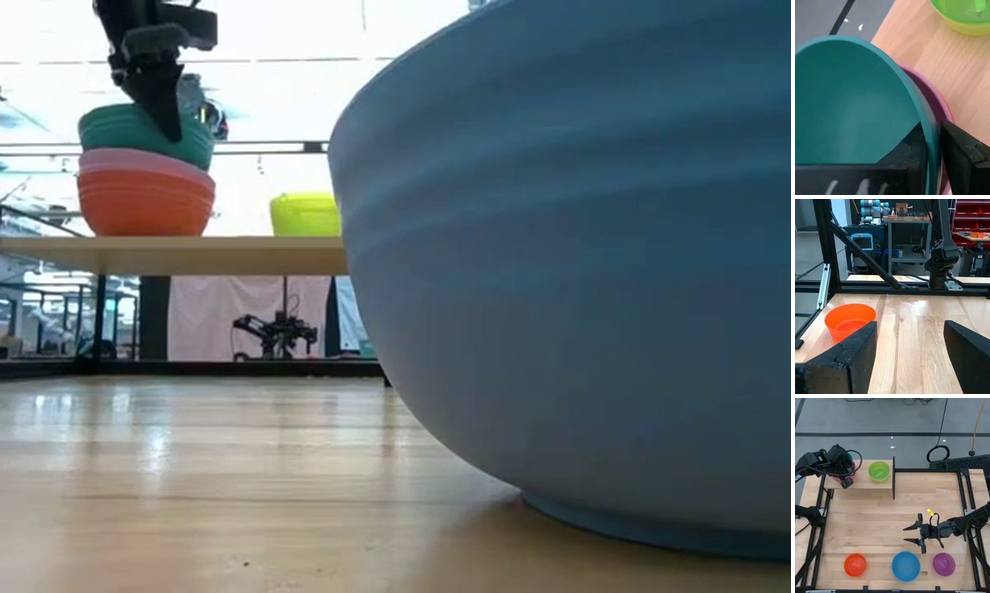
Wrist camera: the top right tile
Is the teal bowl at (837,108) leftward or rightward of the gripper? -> The teal bowl at (837,108) lies to the gripper's left.
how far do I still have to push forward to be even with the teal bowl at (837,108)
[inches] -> Ignoring sideways offset, the teal bowl at (837,108) is ahead of the fingertips along the approach axis by 1.6 inches.
